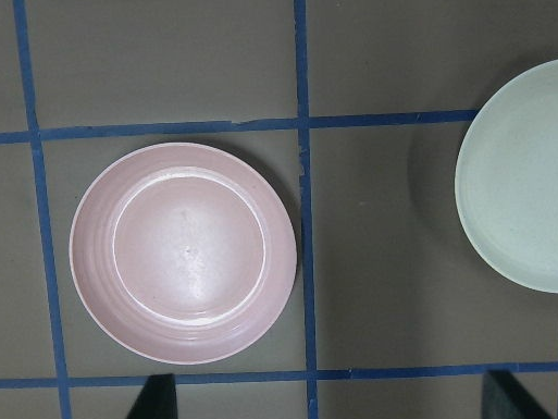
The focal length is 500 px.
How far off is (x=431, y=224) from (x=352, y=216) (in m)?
0.07

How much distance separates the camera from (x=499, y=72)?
44.2cm

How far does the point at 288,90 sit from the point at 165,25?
0.12 metres

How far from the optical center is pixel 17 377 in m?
0.51

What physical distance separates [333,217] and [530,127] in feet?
0.63

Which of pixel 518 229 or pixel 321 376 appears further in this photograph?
pixel 321 376

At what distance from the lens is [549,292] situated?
445mm

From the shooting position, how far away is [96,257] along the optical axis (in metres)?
0.47

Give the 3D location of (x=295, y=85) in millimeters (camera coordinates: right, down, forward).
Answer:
(15, -111, 450)

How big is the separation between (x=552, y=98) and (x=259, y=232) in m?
0.28

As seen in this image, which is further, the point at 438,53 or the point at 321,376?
the point at 321,376

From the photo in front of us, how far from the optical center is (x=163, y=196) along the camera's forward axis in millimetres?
469

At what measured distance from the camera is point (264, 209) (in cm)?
46.2

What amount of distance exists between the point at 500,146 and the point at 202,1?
0.962 ft

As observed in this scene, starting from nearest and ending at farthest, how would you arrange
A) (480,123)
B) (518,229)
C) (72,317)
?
(480,123) → (518,229) → (72,317)

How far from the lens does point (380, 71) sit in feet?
1.46

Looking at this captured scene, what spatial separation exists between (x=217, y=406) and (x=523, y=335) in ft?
1.01

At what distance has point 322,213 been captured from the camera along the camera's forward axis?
0.47 m

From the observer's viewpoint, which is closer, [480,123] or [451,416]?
[480,123]

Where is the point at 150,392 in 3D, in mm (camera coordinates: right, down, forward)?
(-34, 49, 135)

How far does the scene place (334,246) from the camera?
1.555 feet

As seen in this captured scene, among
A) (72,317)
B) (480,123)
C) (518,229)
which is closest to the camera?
(480,123)

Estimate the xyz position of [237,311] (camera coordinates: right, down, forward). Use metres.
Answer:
(-0.039, 0.097, 0.483)
